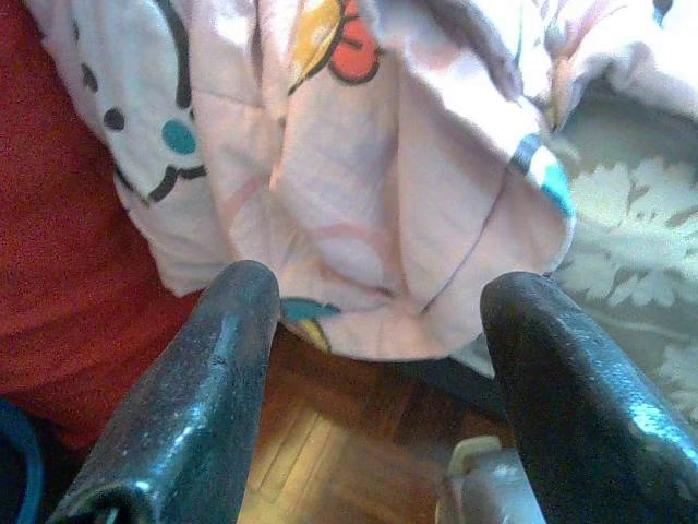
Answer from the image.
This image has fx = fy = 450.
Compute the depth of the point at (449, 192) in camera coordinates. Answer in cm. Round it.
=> In camera coordinates, the point at (449, 192) has a depth of 23 cm.
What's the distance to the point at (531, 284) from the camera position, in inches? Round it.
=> Looking through the camera, the point at (531, 284) is about 3 in away.
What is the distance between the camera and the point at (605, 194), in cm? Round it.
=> The depth of the point at (605, 194) is 24 cm.
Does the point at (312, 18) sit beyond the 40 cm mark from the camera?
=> no
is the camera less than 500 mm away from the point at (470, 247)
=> yes
